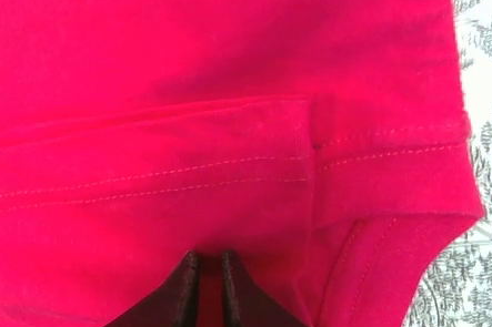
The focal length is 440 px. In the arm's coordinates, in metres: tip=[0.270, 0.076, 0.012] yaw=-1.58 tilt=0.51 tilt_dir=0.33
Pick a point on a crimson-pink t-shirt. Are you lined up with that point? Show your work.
Crimson-pink t-shirt: pixel (88, 108)
Going straight down, the gripper lands at: (209, 260)
Error right in the image: about -0.037 m
Error up in the image: about 0.051 m
Image right, in the arm's axes = (cos(yaw), sin(yaw)) = (cos(-1.58), sin(-1.58)) = (-0.009, -1.000)
Image up, in the arm's axes = (-sin(yaw), cos(yaw)) = (1.000, -0.009)
Move = error right * image right + error up * image up = -0.037 * (-0.009, -1.000) + 0.051 * (1.000, -0.009) = (0.051, 0.037) m
Target = tip + move = (0.270, 0.076) + (0.051, 0.037) = (0.321, 0.113) m
Distance to move = sqrt(0.051^2 + 0.037^2) = 0.063 m
Lined up (within 0.02 m)? 0.063 >= 0.02, so no
